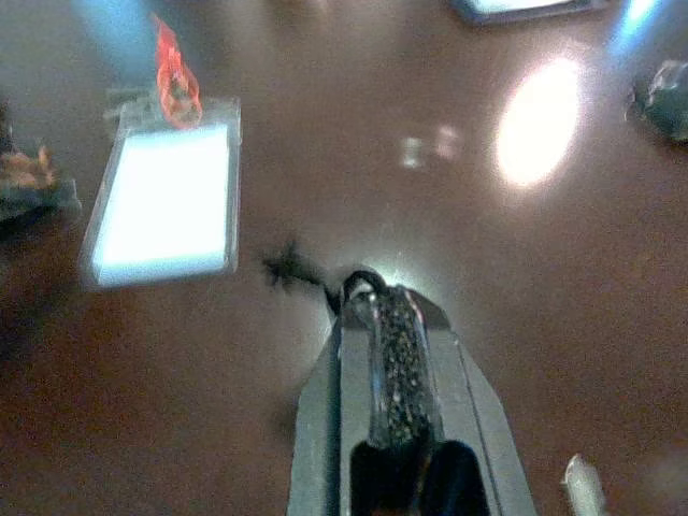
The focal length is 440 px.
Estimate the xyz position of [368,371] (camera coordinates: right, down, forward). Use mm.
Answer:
(3, 20, 76)

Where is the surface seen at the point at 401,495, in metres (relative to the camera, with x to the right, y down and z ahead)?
(0.009, 0.040, 0.072)

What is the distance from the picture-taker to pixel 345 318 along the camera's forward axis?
8.8cm

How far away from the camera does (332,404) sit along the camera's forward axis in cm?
7.2

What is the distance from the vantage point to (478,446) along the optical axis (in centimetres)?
6.7

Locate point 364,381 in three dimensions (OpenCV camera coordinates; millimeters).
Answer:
(3, 22, 75)

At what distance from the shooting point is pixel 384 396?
2.84 inches

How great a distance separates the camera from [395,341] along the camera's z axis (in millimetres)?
82

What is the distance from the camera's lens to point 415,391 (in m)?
0.07

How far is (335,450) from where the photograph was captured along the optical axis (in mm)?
66

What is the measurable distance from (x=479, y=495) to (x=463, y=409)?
0.042ft

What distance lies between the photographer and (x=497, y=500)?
0.208 ft

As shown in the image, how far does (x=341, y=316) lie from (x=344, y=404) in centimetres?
2.1

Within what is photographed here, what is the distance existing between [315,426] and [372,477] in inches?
0.46

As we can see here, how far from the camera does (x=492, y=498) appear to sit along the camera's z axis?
64 millimetres

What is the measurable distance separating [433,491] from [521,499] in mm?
13
